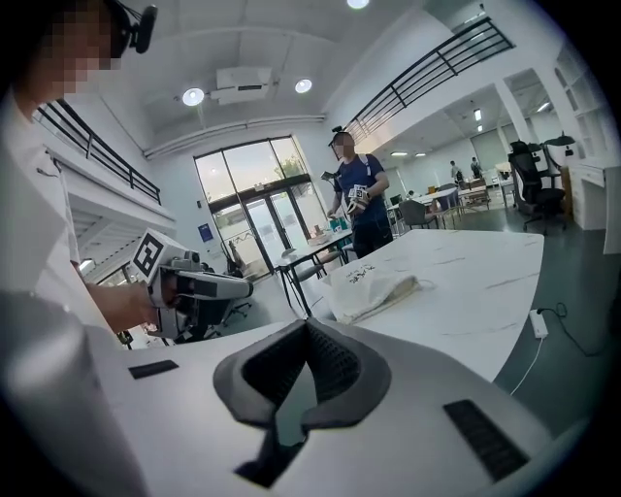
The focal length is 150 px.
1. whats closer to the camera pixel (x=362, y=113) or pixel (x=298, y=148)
pixel (x=362, y=113)
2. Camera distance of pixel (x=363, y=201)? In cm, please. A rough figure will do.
102
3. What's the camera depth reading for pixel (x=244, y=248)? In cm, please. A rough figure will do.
411
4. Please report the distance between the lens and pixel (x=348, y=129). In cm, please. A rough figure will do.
418
